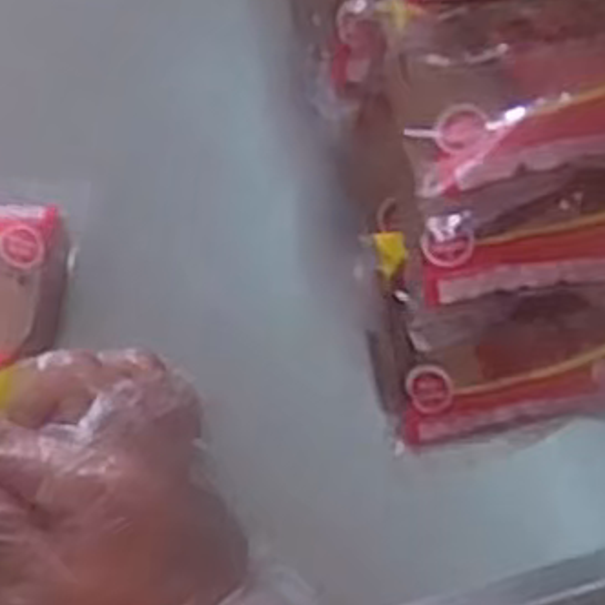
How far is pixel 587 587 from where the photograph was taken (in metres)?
0.62

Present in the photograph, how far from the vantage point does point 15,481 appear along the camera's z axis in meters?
0.51

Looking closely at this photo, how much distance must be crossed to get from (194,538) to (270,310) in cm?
14.7

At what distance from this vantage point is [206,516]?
0.55 metres

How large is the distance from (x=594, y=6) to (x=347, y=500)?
0.852 ft

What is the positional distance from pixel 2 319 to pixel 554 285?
9.67 inches

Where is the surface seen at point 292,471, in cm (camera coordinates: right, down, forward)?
(-0.5, 8.5, 64.0)

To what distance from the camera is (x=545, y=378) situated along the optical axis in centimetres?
59.6

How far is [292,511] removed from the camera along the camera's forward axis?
0.63 m

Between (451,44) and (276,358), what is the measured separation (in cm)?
19.0

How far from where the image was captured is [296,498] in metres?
0.63

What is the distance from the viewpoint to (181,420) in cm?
54.6

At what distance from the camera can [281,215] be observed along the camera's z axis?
25.35 inches

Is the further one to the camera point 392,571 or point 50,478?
point 392,571

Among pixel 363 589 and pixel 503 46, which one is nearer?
pixel 503 46

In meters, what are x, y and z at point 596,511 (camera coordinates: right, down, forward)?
(0.142, 0.101, 0.626)

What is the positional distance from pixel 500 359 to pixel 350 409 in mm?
86

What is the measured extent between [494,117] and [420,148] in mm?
33

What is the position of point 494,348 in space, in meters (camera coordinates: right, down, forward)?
(0.086, 0.021, 0.582)

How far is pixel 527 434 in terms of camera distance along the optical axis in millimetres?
618
